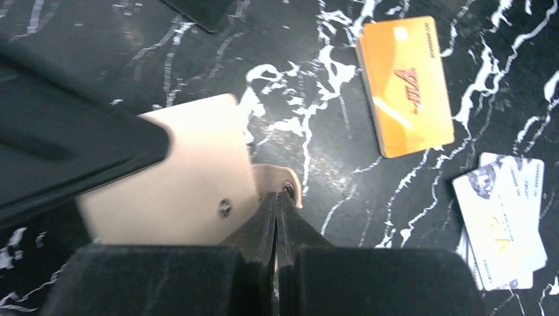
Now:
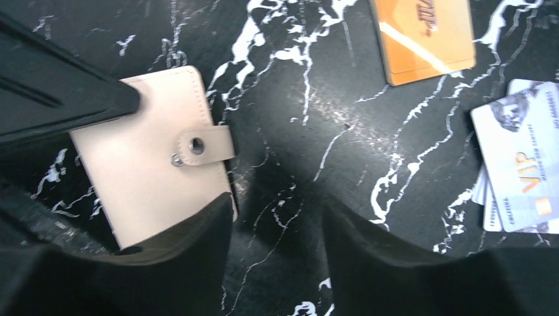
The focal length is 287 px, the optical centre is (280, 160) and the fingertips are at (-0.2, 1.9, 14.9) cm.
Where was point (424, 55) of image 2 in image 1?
[412, 131]
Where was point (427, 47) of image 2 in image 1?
[414, 123]
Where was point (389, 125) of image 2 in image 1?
[383, 194]
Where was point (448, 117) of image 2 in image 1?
[433, 186]
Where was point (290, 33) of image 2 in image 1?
[289, 104]
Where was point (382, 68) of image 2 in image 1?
[376, 140]
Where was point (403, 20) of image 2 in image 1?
[394, 99]
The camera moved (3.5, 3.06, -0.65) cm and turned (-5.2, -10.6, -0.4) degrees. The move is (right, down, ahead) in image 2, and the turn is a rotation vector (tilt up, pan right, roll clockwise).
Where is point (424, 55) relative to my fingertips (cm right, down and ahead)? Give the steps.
In image 1: (412, 131)
Lens distortion: small
With the camera's turn undone = (412, 131) rotated by (5.2, 10.6, 0.4) degrees = (486, 101)
Disparity in x = 486 - 424 = 62 px
Pixels from centre = 486 - 280 = 206 px
Depth = (focal length * move right - pixels from centre * move ahead) / disparity = (287 * 3.5 - 206 * (-0.65)) / 62 = (1004.5 - (-133.9)) / 62 = 1138.4 / 62 = 18.4 cm
Right of the camera ~ 9.4 cm
Down from the camera ~ -6.9 cm
Offset = (right, down, depth) - fingertips = (9.4, -6.9, 18.4) - (-0.2, 1.9, 14.9) = (9.6, -8.8, 3.5) cm
Between the fingers? no
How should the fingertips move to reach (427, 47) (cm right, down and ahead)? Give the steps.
In image 1: (414, 123)
Lens distortion: small
With the camera's turn undone = (414, 123) rotated by (5.2, 10.6, 0.4) degrees = (489, 91)
Disparity in x = 489 - 427 = 62 px
Pixels from centre = 489 - 280 = 209 px
Depth = (focal length * move right - pixels from centre * move ahead) / disparity = (287 * 3.5 - 209 * (-0.65)) / 62 = (1004.5 - (-135.85)) / 62 = 1140.35 / 62 = 18.4 cm
Right of the camera ~ 9.6 cm
Down from the camera ~ -7.4 cm
Offset = (right, down, depth) - fingertips = (9.6, -7.4, 18.4) - (-0.2, 1.9, 14.9) = (9.8, -9.3, 3.5) cm
Between the fingers? no
